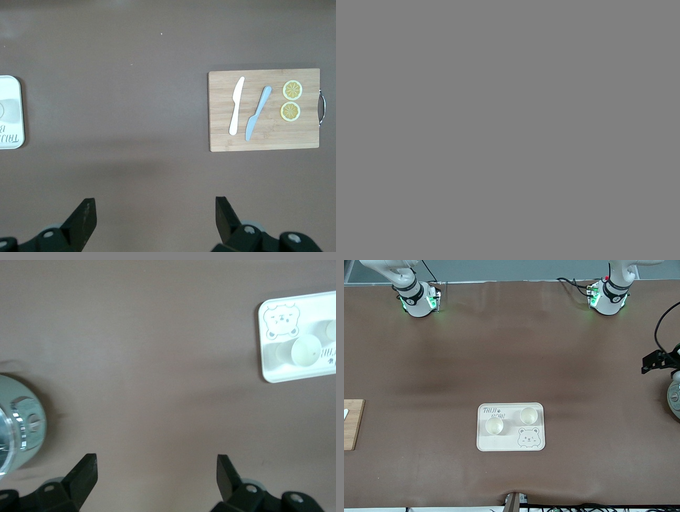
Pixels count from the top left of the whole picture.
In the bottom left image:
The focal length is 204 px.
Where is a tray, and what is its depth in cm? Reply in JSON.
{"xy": [273, 367], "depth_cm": 56.5}
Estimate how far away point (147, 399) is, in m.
0.554
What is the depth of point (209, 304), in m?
0.530
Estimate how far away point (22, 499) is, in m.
0.104
